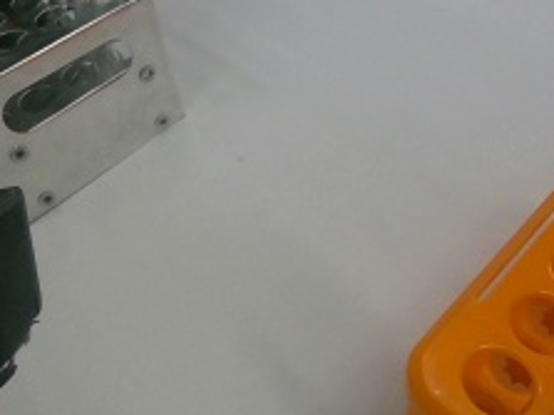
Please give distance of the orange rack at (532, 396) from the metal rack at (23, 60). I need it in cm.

Roughly 21.2 centimeters in a straight line.

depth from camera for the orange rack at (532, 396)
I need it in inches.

The orange rack at (532, 396) sits about 5.4 inches away.

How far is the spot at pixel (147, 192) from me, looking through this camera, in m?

It's roughly 0.261 meters from the lens.

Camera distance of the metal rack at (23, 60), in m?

The camera is 0.214 meters from the metal rack at (23, 60).

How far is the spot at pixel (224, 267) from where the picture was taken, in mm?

About 230 millimeters from the camera.

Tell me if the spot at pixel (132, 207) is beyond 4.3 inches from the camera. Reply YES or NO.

YES

